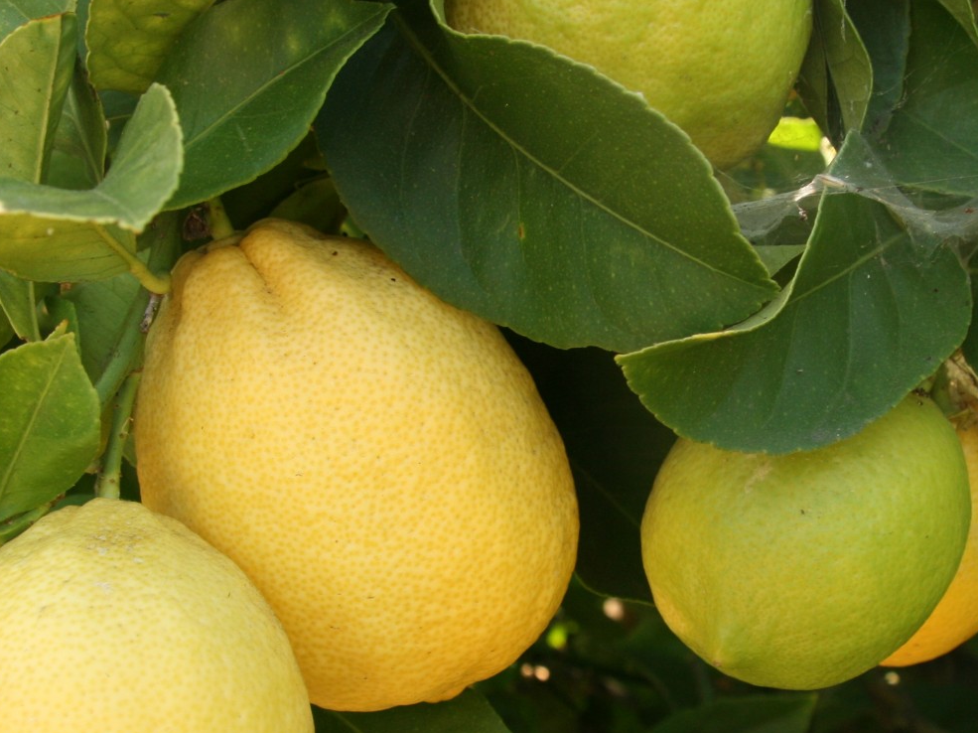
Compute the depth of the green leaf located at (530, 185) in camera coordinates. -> 39.0 centimeters.
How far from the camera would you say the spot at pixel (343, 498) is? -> 37.5 centimeters.
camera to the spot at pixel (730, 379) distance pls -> 37.6 centimeters.
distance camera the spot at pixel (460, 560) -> 38.0 centimeters.
